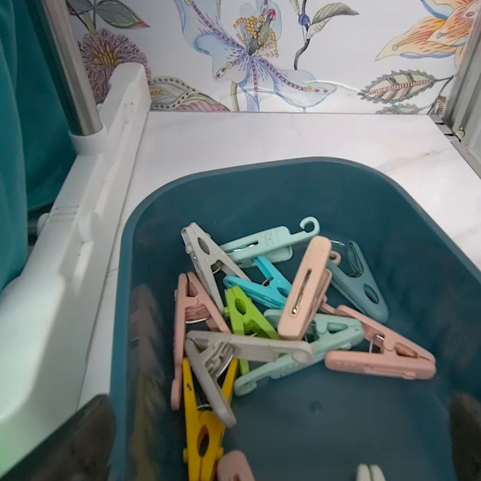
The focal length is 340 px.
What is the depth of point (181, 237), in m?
0.209
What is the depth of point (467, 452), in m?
0.086
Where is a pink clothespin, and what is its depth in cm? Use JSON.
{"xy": [401, 358], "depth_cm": 18.3}
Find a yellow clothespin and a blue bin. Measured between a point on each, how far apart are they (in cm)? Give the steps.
Yellow clothespin: pixel (205, 424), depth: about 15.7 cm
Blue bin: pixel (320, 422), depth: about 16.7 cm
Offset across the image: about 5.4 cm
Depth offset = 16.7 - 15.7 = 1.0 cm
Total distance = sqrt(offset across the image^2 + depth offset^2) = sqrt(5.4^2 + 1.0^2) = 5.5 cm
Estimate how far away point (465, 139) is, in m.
0.482
